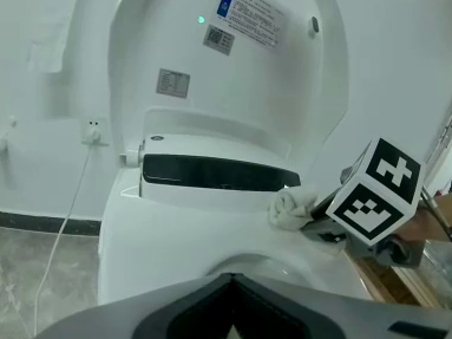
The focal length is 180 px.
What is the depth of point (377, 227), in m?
0.143
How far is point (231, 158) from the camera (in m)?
0.288
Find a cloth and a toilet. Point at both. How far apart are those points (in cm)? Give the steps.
Cloth: at (292, 204), depth ~ 28.9 cm
Toilet: at (223, 123), depth ~ 31.4 cm
Offset across the image ~ 18.8 cm
Depth offset = 31.4 - 28.9 = 2.5 cm
Distance = sqrt(offset across the image**2 + depth offset**2) = sqrt(18.8**2 + 2.5**2) = 19.0 cm
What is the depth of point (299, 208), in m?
0.286
